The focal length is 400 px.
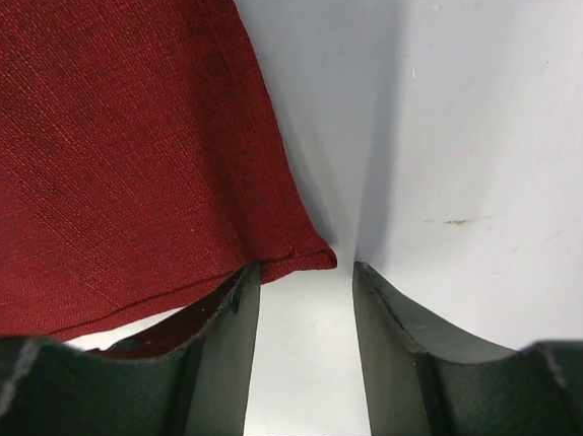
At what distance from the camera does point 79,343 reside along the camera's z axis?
0.195 metres

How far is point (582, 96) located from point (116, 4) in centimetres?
12.6

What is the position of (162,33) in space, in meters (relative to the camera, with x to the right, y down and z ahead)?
(-0.034, -0.048, 0.105)

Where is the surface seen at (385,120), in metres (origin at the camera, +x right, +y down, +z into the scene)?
(0.027, -0.029, 0.115)

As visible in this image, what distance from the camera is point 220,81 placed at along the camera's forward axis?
0.112 meters

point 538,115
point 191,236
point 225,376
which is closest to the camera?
point 225,376

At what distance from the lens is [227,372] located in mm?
89

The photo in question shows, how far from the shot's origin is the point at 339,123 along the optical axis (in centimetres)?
11.7

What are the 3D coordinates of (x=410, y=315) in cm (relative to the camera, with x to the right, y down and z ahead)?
(2.8, 2.3, 9.1)

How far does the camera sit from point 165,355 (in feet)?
0.206

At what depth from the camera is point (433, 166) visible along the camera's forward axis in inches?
4.84

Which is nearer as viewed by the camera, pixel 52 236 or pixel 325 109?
pixel 325 109

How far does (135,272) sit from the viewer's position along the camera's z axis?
0.526ft

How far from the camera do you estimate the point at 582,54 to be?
3.92 inches

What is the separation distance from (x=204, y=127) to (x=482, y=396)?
0.102 m

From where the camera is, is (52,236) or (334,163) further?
(52,236)

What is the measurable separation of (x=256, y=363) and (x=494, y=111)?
153mm

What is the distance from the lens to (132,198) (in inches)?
5.43

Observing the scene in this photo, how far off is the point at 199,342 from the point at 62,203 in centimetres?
9.6

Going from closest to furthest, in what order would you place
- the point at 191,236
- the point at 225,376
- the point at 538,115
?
the point at 225,376, the point at 538,115, the point at 191,236

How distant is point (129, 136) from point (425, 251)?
10.7 centimetres

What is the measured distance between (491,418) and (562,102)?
10.1 centimetres
